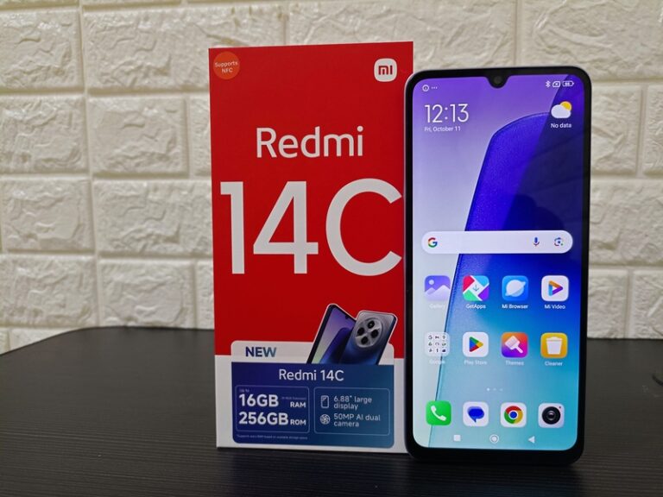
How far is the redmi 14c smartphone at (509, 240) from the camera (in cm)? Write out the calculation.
Edges: (497, 68), (497, 452)
Actual span across the view ≈ 16.6 cm
Apparent span = 452 - 68 = 384 px
Focal length ≈ 480 px
Depth = focal length * actual span / apparent span = 480 * 16.6 / 384 = 20.8 cm
